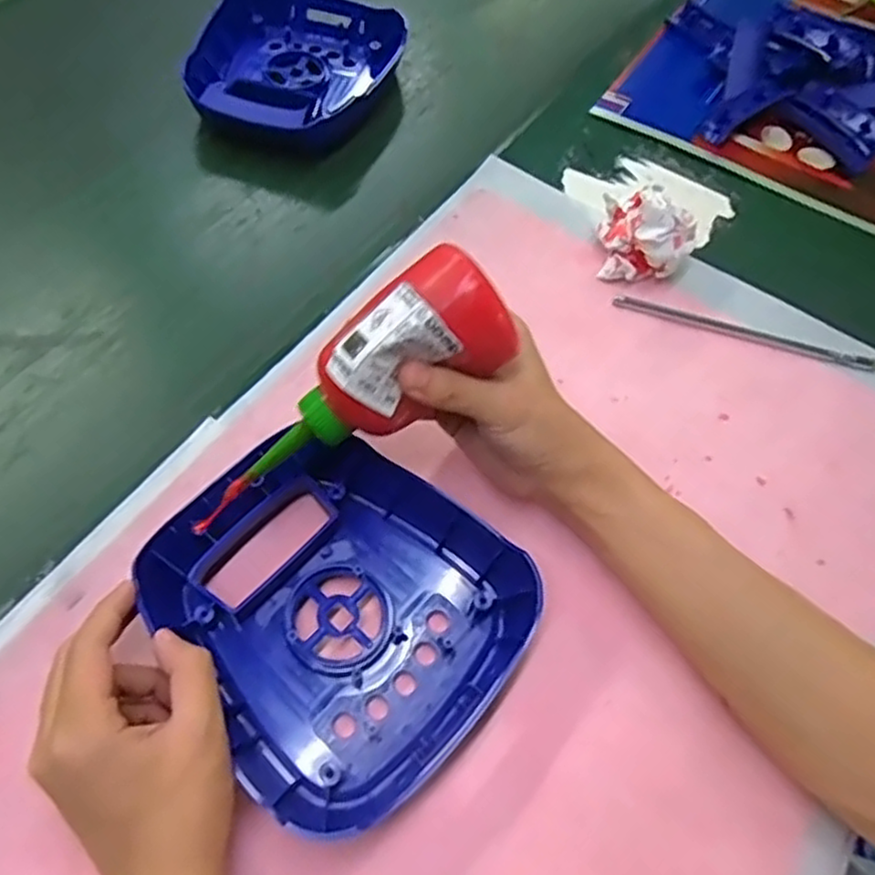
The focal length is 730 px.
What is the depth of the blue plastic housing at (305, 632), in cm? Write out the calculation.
Opposite edges: (186, 504), (454, 751)
Actual size ≈ 18.9 cm
Apparent size = √((454 − 186)² + (751 − 504)²) = 364 px
Depth = focal length × actual size ÷ apparent size = 730 × 18.9 ÷ 364 = 37.9 cm
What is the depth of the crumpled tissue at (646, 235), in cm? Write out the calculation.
Opposite edges: (596, 233), (696, 233)
Actual size ≈ 7.0 cm
Apparent size = 696 − 596 = 100 px
Depth = focal length × actual size ÷ apparent size = 730 × 7.0 ÷ 100 = 51.1 cm
